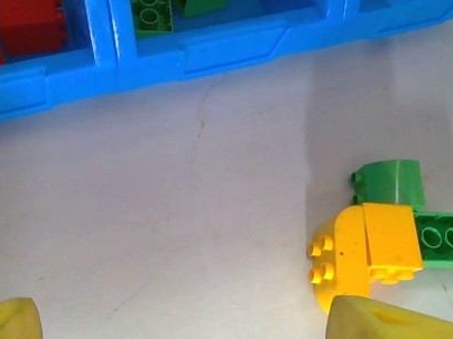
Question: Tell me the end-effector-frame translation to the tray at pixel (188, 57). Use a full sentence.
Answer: The move that takes the tool tip to the tray at pixel (188, 57), in its own frame, is 0.4 cm to the right, 0.9 cm up and 20.3 cm forward.

